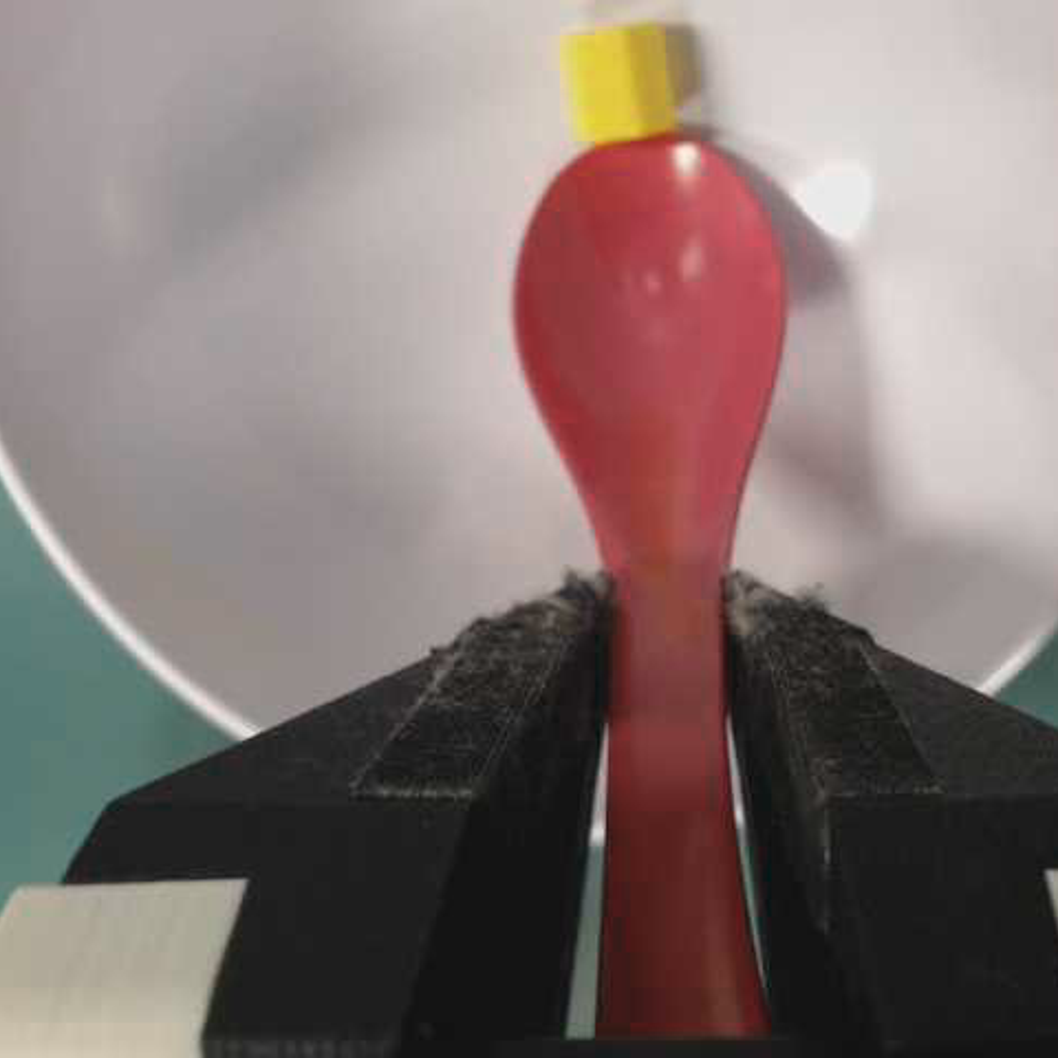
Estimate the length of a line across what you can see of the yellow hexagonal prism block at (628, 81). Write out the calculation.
True span ≈ 1.4 cm
Edge pixels: (567, 91), (668, 76)
Apparent span = √((668 − 567)² + (91 − 76)²) = 102 px
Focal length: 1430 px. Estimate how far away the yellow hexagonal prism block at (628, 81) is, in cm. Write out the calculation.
Distance from the camera = focal length × true span / apparent span = 1430 × 1.4 / 102 = 19.6 cm
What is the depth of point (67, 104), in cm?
18.9
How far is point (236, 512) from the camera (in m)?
0.201
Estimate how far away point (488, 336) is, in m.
0.219
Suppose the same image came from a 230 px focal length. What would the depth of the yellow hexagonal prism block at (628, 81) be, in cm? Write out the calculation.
Distance from the camera = focal length × true span / apparent span = 230 × 1.4 / 102 = 3.2 cm
